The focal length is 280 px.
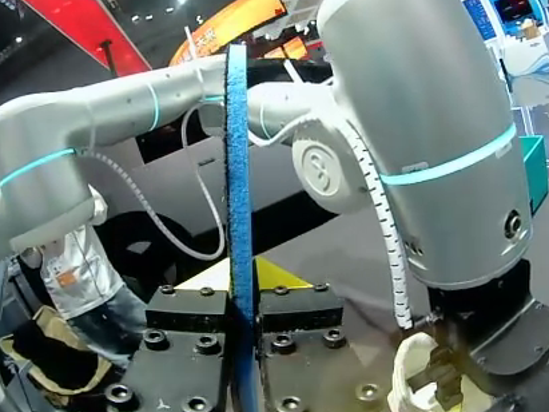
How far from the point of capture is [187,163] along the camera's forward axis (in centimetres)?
247.1

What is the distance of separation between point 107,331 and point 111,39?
644.7 centimetres

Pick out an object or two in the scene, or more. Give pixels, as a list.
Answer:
- insole (239, 195)

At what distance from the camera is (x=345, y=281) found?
0.642 meters

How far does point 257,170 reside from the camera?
260.7 centimetres

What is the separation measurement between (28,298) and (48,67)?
513.3cm

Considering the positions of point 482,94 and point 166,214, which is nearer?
point 482,94

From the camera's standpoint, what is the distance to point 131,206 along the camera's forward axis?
2.478 meters

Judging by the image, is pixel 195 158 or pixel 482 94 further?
pixel 195 158

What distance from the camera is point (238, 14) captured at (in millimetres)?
5362

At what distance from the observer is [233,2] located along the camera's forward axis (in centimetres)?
547.7

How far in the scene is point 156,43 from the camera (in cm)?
569.0

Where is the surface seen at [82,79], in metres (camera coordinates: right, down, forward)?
(-4.327, -2.705, 4.835)

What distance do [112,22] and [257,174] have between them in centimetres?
522.7

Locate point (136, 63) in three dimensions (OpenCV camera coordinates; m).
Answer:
(-3.344, -3.398, 5.684)

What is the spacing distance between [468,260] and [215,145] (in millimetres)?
2499

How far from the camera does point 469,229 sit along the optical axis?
0.119 meters

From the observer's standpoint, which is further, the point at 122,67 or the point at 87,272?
the point at 122,67
